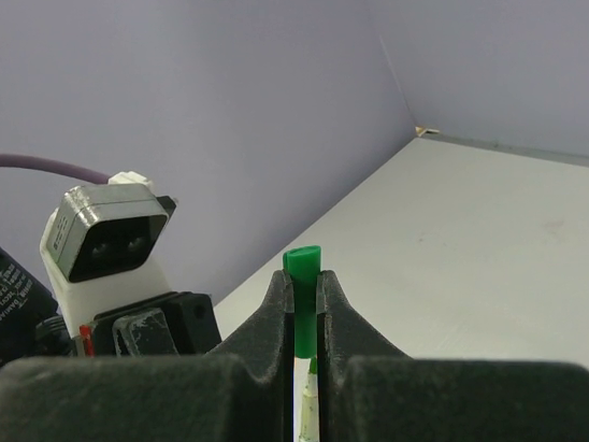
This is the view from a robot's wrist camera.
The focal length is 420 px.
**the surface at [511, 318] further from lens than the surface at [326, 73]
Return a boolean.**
false

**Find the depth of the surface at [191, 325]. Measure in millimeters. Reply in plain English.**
About 211 mm from the camera.

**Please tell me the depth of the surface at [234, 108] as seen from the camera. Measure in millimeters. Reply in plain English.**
710 mm, roughly.

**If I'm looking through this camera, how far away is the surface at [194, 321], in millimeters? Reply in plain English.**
About 213 mm from the camera.

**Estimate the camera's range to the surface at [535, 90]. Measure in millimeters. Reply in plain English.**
Approximately 593 mm.

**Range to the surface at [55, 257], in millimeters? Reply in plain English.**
188 mm.

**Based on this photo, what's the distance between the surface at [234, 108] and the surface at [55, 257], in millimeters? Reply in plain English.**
Roughly 560 mm.

